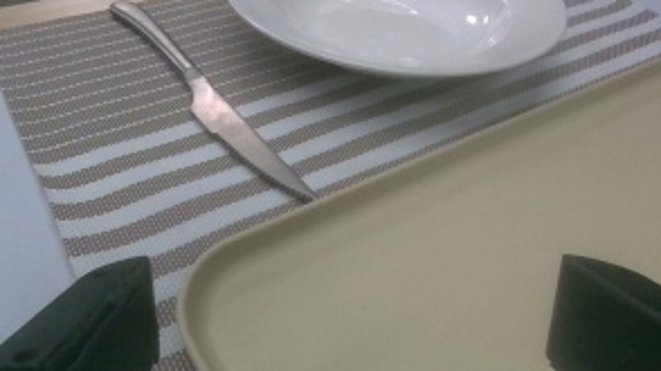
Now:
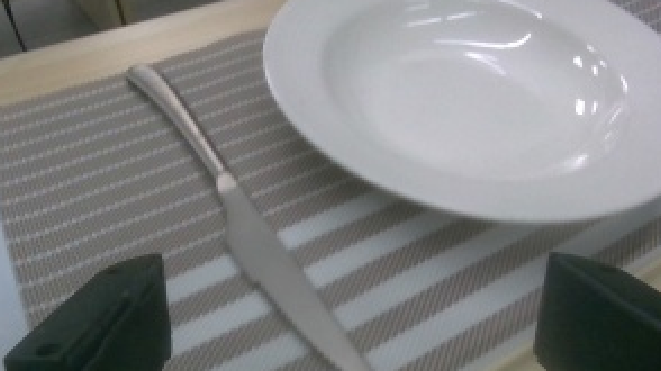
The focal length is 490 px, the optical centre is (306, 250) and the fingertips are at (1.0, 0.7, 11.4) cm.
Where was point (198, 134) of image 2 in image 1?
[172, 47]
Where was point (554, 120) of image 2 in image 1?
[454, 33]
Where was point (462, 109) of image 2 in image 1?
[379, 30]
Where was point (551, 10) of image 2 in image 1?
out of view
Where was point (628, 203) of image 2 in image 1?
[516, 62]
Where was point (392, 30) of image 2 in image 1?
out of view
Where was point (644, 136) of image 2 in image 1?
[517, 28]
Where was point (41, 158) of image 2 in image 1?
[39, 62]
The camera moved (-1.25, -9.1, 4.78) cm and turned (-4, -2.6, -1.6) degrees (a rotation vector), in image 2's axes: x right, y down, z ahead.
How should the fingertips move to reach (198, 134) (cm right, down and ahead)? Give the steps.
Same point in image 1: (172, 47)
Lens distortion: small
With the camera's turn undone = (172, 47) rotated by (4, 2.6, 1.6) degrees = (198, 5)
Parallax in y = 5 - 134 = -129 px
Pixels from centre = 5 - 250 = -245 px
Depth = (focal length * move down - pixels from centre * move ahead) / parallax = (490 * (-9.1) - (-245) * 4.78) / (-129) = (-4459 - (-1171.1)) / (-129) = -3287.9 / (-129) = 25.5 cm
Right of the camera = (x - centre x) * depth / focal length = (198 - 306) * 25.5 / 490 = -5.6 cm
Down from the camera = (y - centre y) * depth / focal length = (134 - 250) * 25.5 / 490 = -6.0 cm
From the fingertips = (right, down, depth) - fingertips = (-5.6, -6.0, 25.5) - (1.0, 0.7, 11.4) = (-6.6, -6.7, 14.1) cm
Is that point where the fingertips would close? no
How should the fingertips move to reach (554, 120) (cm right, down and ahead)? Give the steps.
Same point in image 1: (454, 33)
Lens distortion: small
With the camera's turn undone = (454, 33) rotated by (4, 2.6, 1.6) degrees = (491, -8)
Parallax in y = -8 - 120 = -128 px
Pixels from centre = -8 - 250 = -258 px
Depth = (focal length * move down - pixels from centre * move ahead) / parallax = (490 * (-9.1) - (-258) * 4.78) / (-128) = (-4459 - (-1233.24)) / (-128) = -3225.76 / (-128) = 25.2 cm
Right of the camera = (x - centre x) * depth / focal length = (554 - 306) * 25.2 / 490 = 12.8 cm
Down from the camera = (y - centre y) * depth / focal length = (120 - 250) * 25.2 / 490 = -6.7 cm
From the fingertips = (right, down, depth) - fingertips = (12.8, -6.7, 25.2) - (1.0, 0.7, 11.4) = (11.8, -7.4, 13.8) cm
Is that point where the fingertips would close? no
